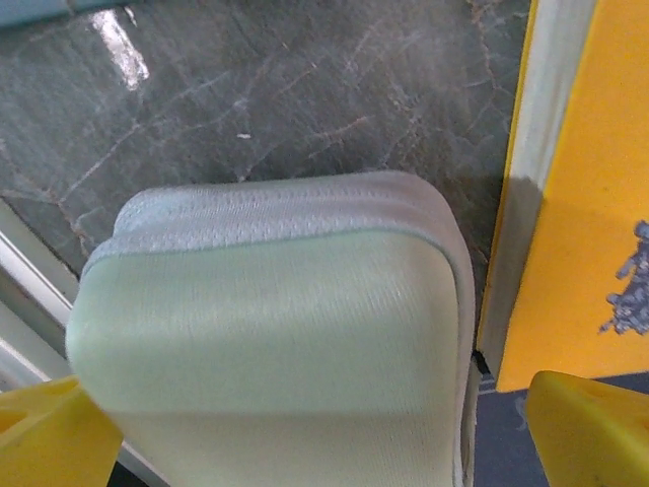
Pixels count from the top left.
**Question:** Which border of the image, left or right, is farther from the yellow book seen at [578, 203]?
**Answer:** Left

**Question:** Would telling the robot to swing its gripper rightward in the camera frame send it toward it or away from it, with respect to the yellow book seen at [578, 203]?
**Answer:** Toward it

